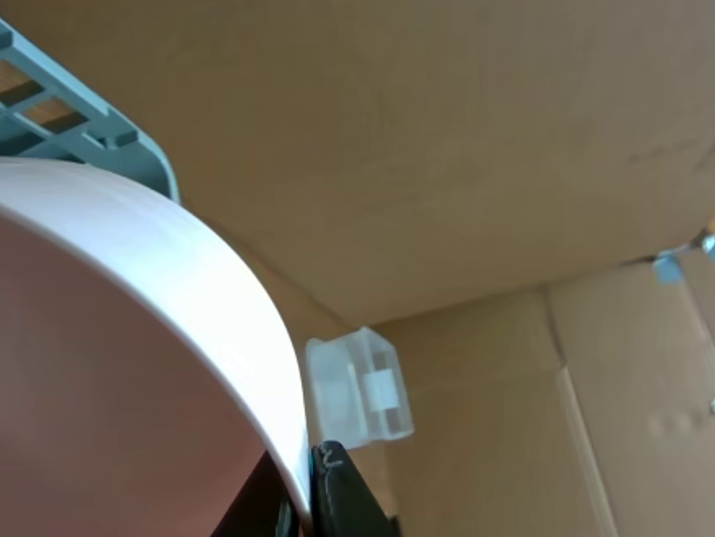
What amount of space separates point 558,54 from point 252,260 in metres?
0.462

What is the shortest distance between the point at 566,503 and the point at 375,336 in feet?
2.232

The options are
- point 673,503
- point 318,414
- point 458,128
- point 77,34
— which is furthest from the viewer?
point 673,503

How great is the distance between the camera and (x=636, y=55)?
0.502 m

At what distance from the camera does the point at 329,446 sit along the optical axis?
8.7cm

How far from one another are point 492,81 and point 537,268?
739 mm

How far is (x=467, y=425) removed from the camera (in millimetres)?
1326

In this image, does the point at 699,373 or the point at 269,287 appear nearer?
the point at 269,287

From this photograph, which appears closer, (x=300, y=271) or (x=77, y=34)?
(x=77, y=34)

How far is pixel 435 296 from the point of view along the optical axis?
1222 millimetres

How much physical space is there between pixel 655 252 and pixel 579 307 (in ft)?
0.687

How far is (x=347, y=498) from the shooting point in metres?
0.069

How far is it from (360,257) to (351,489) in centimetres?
81.6

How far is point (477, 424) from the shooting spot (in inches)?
52.05

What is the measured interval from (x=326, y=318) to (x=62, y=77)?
840mm

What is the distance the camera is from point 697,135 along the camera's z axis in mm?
683

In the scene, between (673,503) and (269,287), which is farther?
(673,503)

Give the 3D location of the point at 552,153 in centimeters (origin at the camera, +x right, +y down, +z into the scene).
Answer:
(23.1, -13.8, 65.6)

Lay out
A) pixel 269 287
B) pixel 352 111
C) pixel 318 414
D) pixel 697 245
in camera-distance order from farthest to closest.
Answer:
pixel 697 245, pixel 318 414, pixel 269 287, pixel 352 111

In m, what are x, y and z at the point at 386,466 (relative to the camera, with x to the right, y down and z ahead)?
(0.071, 0.497, 1.328)

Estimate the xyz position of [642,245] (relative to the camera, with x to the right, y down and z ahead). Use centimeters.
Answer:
(58.8, -4.7, 114.8)

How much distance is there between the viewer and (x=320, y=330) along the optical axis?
3.285ft

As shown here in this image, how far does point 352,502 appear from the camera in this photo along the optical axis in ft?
0.224
